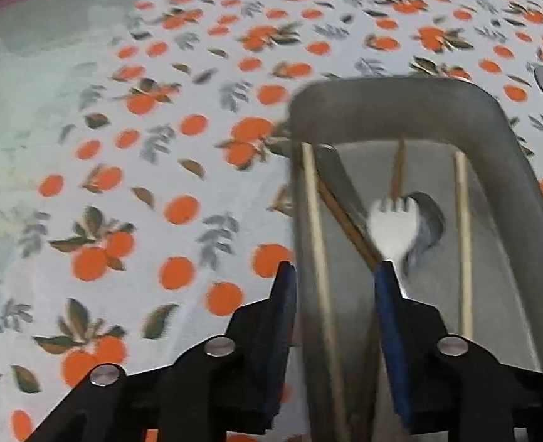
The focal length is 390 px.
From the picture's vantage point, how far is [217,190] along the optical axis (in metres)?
0.242

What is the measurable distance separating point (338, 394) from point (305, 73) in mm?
239

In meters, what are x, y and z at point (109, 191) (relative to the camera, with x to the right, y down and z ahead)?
(-0.114, -0.018, 0.252)

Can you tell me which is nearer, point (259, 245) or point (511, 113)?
point (259, 245)

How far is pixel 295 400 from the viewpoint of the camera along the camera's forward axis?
6.72 inches

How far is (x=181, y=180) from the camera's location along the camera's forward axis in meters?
0.249

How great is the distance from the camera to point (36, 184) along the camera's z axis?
0.265 meters

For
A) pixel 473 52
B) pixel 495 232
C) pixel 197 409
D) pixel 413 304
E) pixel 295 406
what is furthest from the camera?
pixel 473 52

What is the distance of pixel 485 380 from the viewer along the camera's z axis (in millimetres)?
65

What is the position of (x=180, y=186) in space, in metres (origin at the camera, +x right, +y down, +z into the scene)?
(-0.059, -0.021, 0.247)

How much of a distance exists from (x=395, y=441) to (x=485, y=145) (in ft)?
0.578

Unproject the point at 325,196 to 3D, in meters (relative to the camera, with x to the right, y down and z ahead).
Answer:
(0.032, -0.014, 0.224)

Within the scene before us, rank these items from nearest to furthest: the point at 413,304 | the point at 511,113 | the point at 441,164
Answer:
the point at 413,304, the point at 441,164, the point at 511,113

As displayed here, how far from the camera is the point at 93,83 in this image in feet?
1.073

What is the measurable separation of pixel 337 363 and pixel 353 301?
3.4 cm

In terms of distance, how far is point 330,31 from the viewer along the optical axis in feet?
1.081

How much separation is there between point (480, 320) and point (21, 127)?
0.407 meters

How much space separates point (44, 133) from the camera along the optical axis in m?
0.302

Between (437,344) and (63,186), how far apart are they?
0.271 metres

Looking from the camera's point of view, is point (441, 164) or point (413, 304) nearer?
point (413, 304)

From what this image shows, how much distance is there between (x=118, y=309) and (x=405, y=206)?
16.8 cm

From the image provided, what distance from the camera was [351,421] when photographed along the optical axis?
15.9 centimetres

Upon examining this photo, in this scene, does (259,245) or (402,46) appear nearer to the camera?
(259,245)
